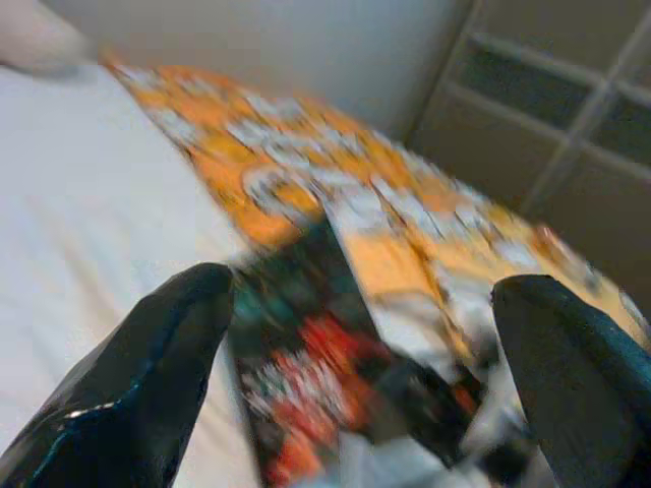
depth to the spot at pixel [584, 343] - 0.07 m.
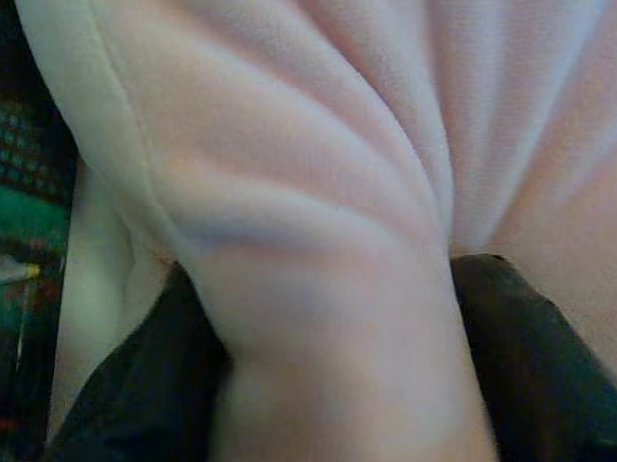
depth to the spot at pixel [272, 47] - 0.07 m.
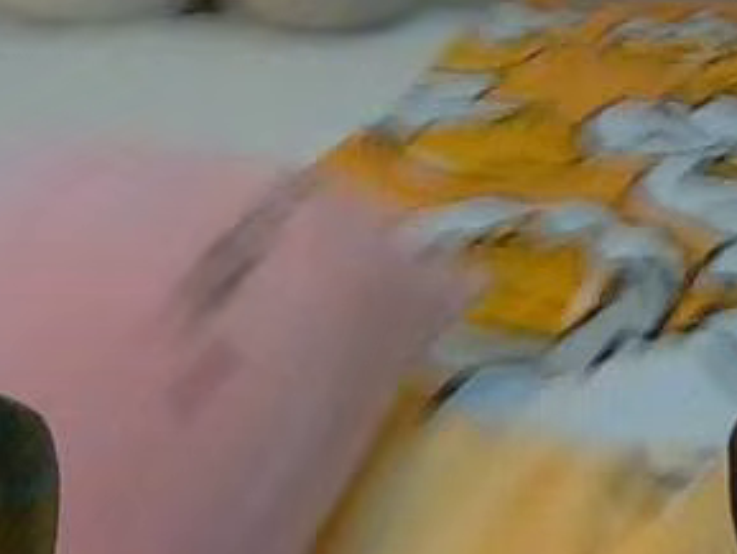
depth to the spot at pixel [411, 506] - 0.32 m.
